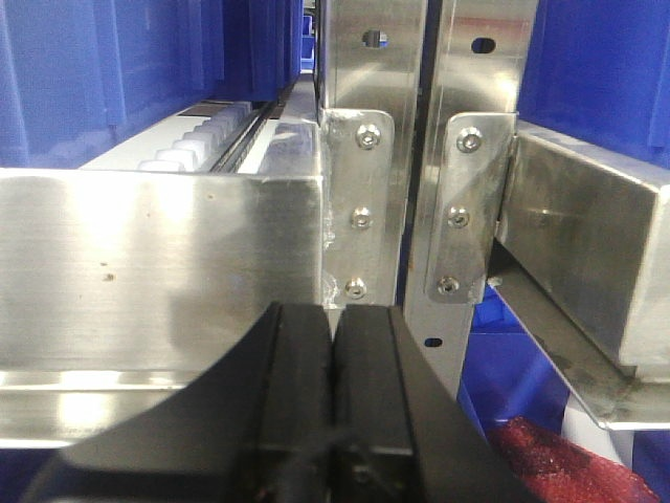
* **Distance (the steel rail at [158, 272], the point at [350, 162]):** 14.9 centimetres
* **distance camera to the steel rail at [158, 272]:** 16.8 centimetres
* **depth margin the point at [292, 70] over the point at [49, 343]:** 51.9 centimetres
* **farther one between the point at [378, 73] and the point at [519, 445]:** the point at [519, 445]
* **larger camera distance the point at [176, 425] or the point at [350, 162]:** the point at [350, 162]
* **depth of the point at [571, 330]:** 25.9 centimetres
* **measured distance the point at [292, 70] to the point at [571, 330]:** 53.8 centimetres
